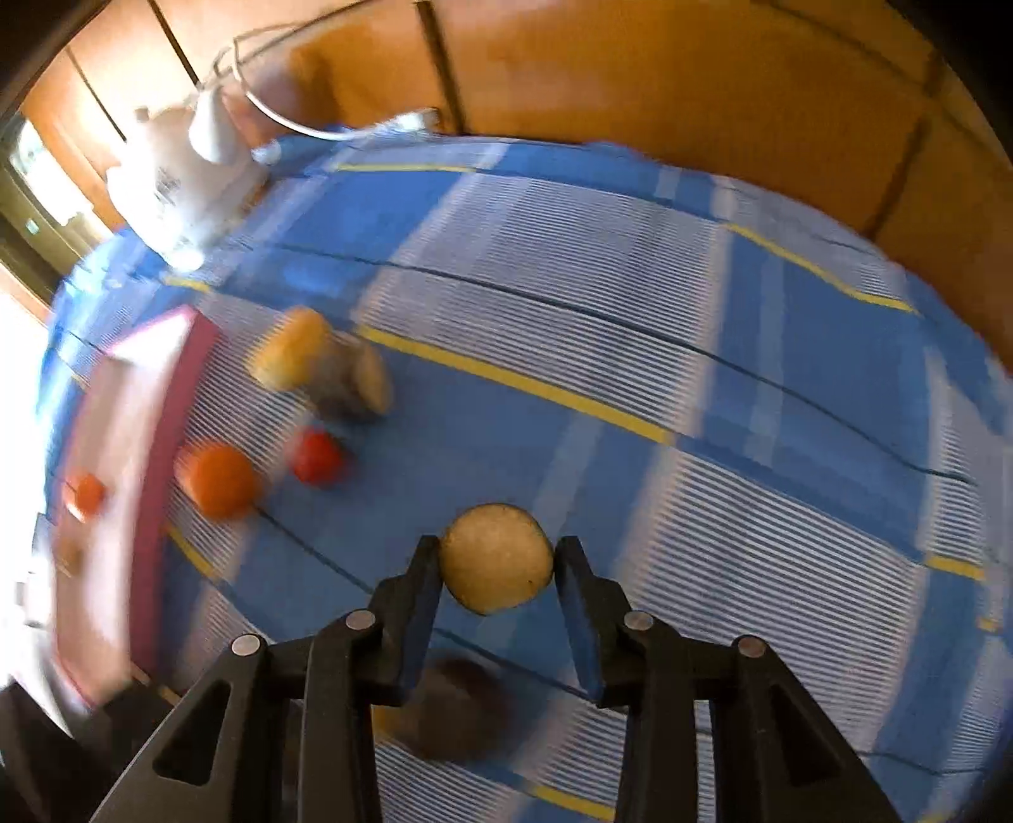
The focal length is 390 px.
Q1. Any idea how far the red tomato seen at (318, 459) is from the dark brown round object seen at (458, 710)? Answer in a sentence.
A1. My estimate is 11.7 cm.

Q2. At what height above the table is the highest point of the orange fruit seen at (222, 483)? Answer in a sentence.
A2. It reaches 3.8 cm.

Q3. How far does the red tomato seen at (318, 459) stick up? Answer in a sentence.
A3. Its top is 1.9 cm up.

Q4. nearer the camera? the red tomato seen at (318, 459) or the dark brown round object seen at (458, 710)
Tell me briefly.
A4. Closer: the dark brown round object

